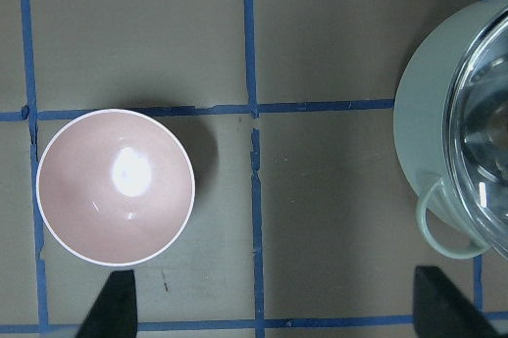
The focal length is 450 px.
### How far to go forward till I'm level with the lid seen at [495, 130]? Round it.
The lid seen at [495, 130]: 24 cm.

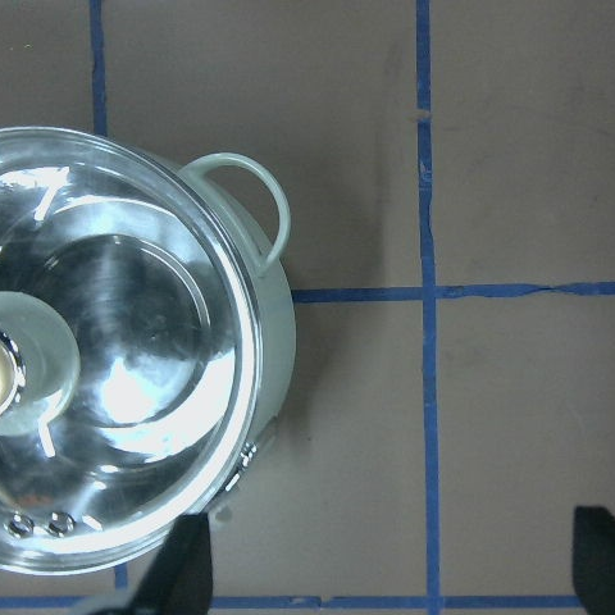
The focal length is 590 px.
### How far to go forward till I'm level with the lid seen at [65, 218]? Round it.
The lid seen at [65, 218]: 24 cm.

